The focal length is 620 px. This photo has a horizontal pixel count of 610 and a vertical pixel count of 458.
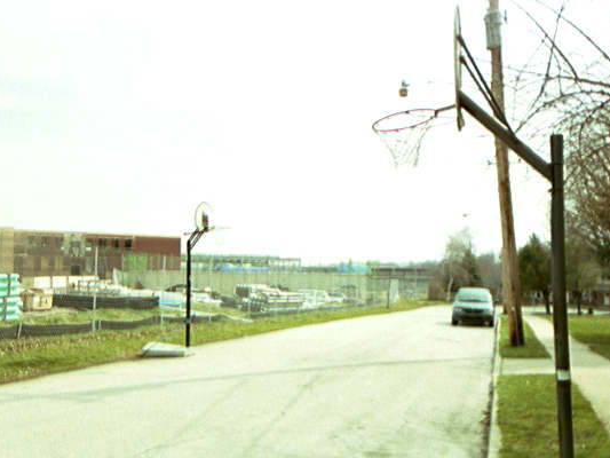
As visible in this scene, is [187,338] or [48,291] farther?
[48,291]

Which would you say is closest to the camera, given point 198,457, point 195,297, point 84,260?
point 198,457

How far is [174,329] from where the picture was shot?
63.6 feet

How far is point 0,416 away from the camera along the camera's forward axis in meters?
7.88

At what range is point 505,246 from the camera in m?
16.5

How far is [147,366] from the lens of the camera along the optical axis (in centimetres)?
1244

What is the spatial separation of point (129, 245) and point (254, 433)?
7424cm

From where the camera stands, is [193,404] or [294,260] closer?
[193,404]

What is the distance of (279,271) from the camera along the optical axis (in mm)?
33920

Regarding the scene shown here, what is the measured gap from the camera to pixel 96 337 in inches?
621

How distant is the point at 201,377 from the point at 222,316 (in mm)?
12486

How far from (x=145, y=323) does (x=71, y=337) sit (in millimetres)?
4078

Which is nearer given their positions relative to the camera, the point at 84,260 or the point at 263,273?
the point at 84,260

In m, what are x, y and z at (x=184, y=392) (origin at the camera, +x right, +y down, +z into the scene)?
(-1.88, 2.55, 9.68)

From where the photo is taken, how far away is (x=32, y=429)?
715 centimetres

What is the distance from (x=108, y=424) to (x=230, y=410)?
1.63 metres

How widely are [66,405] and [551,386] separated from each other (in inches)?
286

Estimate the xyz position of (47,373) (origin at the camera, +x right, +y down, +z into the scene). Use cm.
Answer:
(-463, 260, 1119)

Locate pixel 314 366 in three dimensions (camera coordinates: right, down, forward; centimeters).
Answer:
(19, 290, 1292)

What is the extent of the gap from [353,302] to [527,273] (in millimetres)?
19432

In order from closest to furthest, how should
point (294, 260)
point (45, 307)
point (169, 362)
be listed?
point (169, 362)
point (45, 307)
point (294, 260)

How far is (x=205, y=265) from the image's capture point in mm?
52102

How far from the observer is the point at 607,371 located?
1187cm
